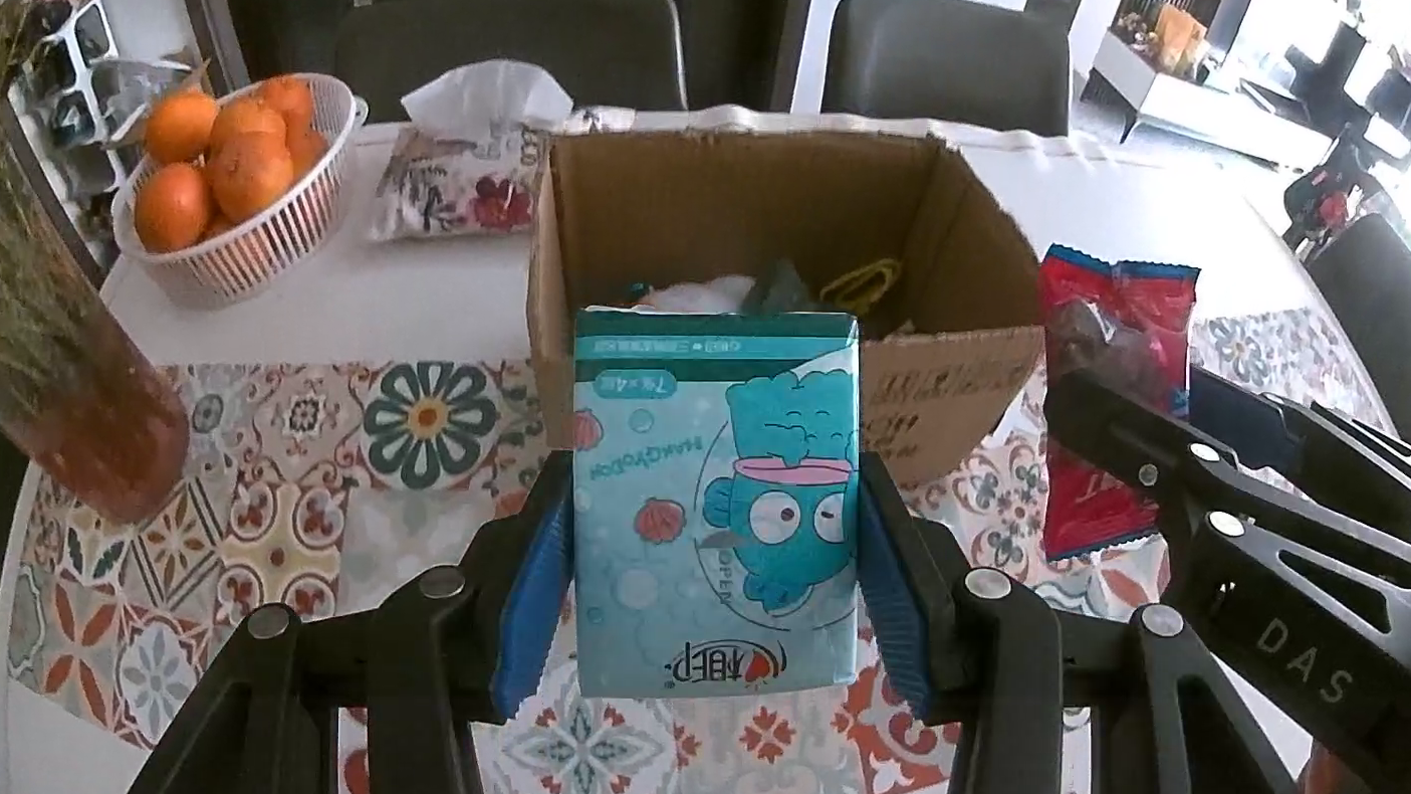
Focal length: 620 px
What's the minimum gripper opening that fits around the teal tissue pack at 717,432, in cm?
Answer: Maybe 4.9 cm.
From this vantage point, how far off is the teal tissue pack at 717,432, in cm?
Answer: Approximately 10.4 cm.
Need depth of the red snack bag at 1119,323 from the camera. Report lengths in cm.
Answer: Close to 13.4 cm.
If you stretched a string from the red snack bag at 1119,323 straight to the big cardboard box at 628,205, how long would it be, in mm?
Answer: I get 267 mm.
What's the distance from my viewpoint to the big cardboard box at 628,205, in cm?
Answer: About 34.5 cm from the camera.
